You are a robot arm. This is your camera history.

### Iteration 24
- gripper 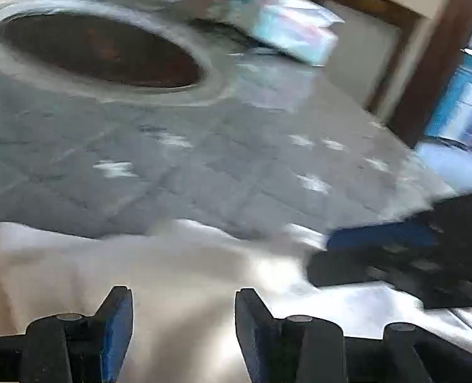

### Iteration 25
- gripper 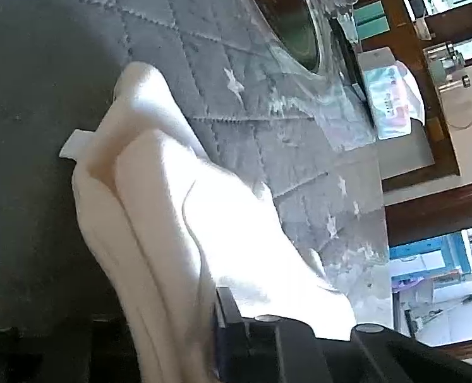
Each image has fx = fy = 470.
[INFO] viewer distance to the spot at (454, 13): 2.90 m
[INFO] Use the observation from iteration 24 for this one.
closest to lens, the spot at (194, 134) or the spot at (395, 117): the spot at (194, 134)
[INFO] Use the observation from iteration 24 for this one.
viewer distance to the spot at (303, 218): 0.33 m
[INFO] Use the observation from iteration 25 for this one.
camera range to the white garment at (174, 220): 0.13 m
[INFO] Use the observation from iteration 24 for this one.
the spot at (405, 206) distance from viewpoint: 0.42 m
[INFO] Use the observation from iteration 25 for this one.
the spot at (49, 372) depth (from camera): 0.07 m
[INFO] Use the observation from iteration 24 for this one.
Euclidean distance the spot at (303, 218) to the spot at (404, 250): 0.14 m
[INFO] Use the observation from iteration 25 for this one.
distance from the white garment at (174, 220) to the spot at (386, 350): 0.07 m
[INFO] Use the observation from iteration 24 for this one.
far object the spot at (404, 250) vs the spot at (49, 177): the spot at (49, 177)
